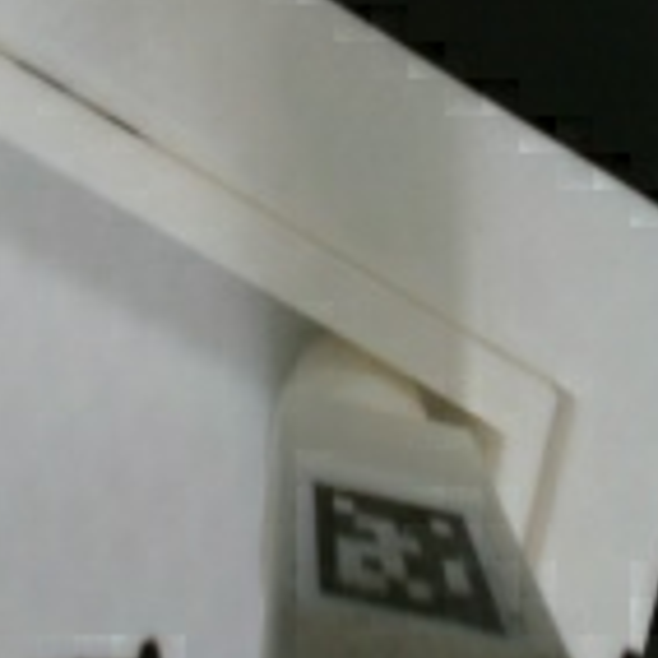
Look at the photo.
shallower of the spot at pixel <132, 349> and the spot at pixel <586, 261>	spot at pixel <586, 261>
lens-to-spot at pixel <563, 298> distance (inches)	4.5
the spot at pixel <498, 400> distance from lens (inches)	4.6
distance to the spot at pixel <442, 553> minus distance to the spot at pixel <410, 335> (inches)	-1.2
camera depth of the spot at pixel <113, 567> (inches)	5.7
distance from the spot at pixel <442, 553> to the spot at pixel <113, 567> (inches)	3.3
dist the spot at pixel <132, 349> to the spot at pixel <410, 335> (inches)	2.2
